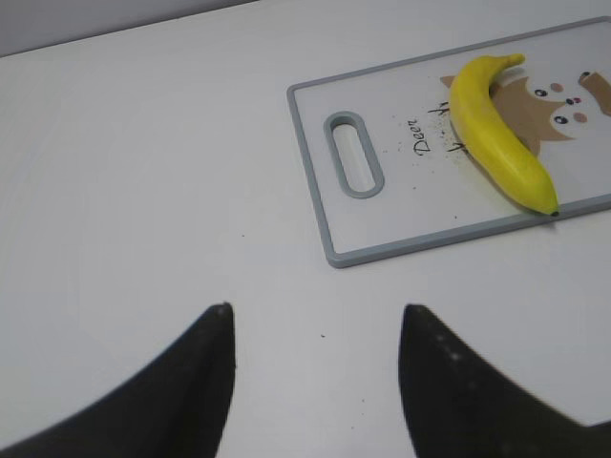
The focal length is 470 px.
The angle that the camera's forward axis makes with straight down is 33 degrees.
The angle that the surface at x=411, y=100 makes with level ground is 1 degree.
